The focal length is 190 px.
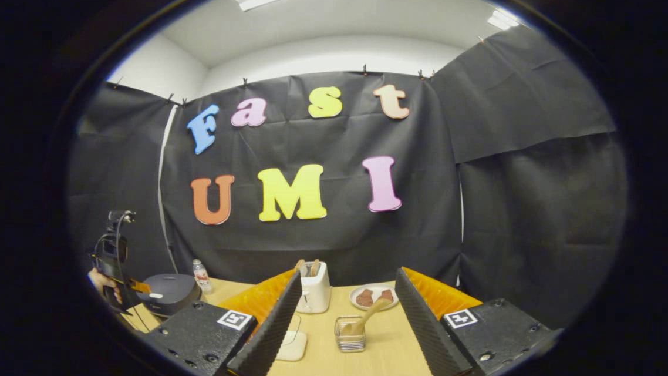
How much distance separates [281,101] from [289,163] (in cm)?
48.6

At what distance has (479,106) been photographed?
678 millimetres

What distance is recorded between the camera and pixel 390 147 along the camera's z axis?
0.986 meters

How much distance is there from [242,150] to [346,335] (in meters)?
1.105

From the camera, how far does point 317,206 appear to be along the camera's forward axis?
0.954 meters

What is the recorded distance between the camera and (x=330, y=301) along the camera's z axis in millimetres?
635

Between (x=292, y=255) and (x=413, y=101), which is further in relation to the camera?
(x=413, y=101)

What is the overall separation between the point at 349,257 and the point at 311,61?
1584 millimetres

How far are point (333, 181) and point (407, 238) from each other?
518 mm

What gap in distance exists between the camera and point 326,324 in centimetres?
46.8

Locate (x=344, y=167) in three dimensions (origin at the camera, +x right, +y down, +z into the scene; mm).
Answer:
(57, -123, 991)

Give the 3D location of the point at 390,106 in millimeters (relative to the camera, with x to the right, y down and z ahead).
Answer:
(348, -590, 1045)

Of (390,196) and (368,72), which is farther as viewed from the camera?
(368,72)

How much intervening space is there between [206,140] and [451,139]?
5.013 ft

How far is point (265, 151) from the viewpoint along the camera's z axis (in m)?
1.006

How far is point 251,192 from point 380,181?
2.290 feet

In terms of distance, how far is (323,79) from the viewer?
1086 millimetres

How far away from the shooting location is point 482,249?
27.33 inches

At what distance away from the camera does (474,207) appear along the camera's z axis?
2.587 feet

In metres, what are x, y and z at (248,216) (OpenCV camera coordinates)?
(-0.470, 0.168, 0.931)

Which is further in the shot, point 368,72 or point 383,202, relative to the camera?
point 368,72
